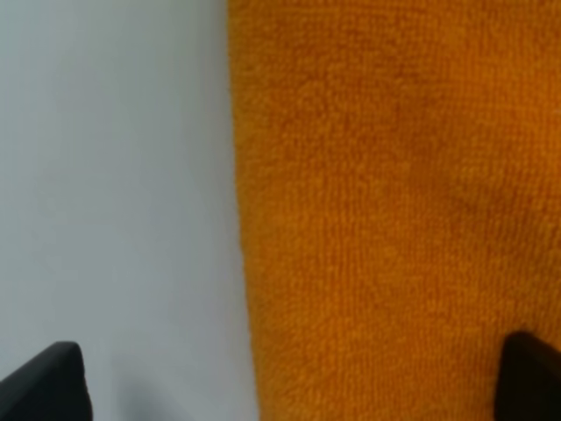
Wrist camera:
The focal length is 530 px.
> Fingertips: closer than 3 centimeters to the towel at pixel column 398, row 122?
No.
